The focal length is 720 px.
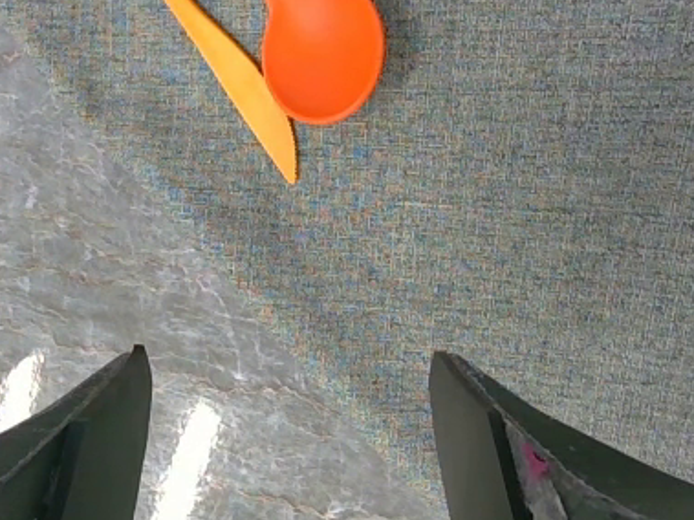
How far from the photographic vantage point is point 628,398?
9.01 inches

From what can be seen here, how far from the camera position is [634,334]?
0.731 feet

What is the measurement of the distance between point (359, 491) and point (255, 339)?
0.231ft

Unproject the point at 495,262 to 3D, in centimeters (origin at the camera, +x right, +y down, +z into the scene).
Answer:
(4.6, 0.1, 22.9)

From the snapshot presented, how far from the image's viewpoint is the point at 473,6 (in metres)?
0.209

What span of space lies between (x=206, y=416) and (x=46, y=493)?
0.201 meters

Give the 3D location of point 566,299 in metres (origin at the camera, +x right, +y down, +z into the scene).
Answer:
(0.067, 0.012, 0.226)

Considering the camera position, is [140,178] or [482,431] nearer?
[482,431]

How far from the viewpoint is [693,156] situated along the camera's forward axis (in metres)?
0.204

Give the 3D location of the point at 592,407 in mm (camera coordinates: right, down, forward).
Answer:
(78, 47, 233)

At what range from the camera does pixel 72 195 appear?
27.3cm

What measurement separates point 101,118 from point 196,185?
45mm

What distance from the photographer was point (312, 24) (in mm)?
214

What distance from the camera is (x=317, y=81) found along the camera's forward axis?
215 millimetres

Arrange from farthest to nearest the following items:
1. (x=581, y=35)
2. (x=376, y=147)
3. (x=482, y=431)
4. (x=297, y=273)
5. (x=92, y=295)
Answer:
(x=92, y=295), (x=297, y=273), (x=376, y=147), (x=581, y=35), (x=482, y=431)

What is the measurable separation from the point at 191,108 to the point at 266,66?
0.038 meters

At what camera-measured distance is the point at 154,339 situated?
28.1 centimetres

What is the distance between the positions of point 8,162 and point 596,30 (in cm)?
21.9

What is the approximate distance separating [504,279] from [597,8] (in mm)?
83

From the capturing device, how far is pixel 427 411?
24.9 centimetres

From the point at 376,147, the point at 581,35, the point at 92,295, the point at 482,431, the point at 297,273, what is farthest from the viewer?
the point at 92,295

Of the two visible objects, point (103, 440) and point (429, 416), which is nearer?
point (103, 440)

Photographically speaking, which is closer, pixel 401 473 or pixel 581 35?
pixel 581 35
